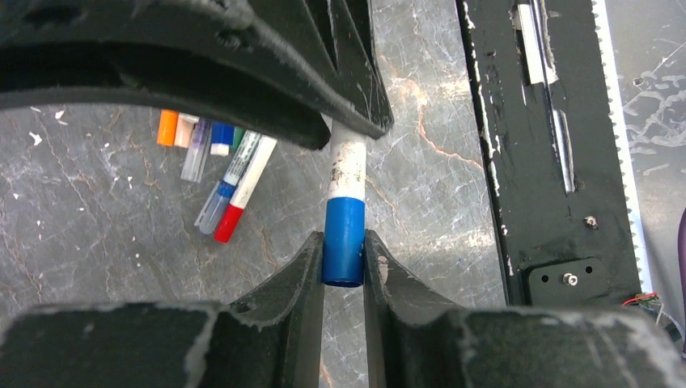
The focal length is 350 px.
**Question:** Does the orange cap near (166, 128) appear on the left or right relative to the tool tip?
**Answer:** left

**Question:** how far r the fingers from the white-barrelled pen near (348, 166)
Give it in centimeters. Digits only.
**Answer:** 3.4

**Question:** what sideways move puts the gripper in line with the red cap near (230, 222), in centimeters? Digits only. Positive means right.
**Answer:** -8.9

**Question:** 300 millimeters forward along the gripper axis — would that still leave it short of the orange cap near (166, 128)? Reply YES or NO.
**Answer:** NO

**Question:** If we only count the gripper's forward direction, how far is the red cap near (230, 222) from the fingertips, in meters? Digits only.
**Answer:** 0.075

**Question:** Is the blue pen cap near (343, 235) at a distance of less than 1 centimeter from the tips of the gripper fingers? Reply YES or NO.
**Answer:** NO

